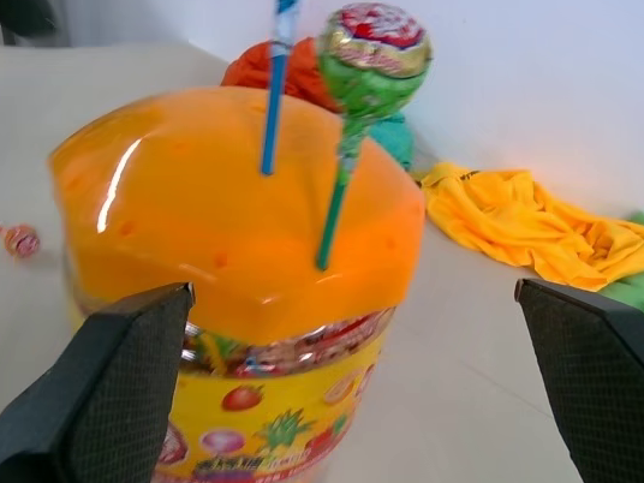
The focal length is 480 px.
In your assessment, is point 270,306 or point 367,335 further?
point 367,335

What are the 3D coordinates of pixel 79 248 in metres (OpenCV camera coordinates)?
(-0.075, 0.002, 0.148)

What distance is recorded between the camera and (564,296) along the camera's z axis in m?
0.087

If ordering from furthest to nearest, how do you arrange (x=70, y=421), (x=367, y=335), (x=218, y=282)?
(x=367, y=335)
(x=218, y=282)
(x=70, y=421)

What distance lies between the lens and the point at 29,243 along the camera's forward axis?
1.353 feet

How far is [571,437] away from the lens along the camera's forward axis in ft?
0.263

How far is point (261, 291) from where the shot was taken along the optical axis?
0.139 metres

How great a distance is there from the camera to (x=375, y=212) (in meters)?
0.165

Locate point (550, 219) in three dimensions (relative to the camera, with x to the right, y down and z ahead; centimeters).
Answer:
(28.1, -2.7, 57.6)

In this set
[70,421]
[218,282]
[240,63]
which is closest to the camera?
[70,421]

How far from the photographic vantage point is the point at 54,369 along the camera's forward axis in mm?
66

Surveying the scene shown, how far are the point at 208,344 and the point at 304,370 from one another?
36mm

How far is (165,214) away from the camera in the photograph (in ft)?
0.485

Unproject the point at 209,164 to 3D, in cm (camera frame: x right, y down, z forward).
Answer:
(-3.8, -2.6, 16.2)

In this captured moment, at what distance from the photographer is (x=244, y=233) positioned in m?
0.144

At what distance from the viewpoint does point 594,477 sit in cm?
7.3

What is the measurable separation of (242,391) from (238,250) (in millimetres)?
49

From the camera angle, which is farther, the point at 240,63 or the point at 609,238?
the point at 240,63

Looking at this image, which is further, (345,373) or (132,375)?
(345,373)

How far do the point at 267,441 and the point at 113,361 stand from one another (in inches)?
5.11

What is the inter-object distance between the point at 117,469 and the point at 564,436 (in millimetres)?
75

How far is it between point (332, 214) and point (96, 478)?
0.098 m

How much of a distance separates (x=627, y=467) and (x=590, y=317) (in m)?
0.023
